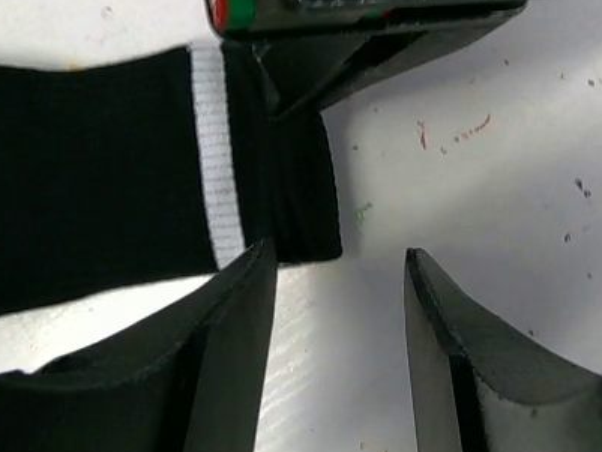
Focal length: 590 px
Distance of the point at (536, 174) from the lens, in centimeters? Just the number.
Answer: 17.6
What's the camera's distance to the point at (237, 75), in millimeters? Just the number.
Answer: 180
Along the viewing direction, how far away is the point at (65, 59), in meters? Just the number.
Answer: 0.203
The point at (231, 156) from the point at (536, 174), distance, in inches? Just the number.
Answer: 3.7
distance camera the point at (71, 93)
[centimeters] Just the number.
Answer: 19.1
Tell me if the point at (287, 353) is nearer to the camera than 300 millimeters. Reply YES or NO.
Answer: YES
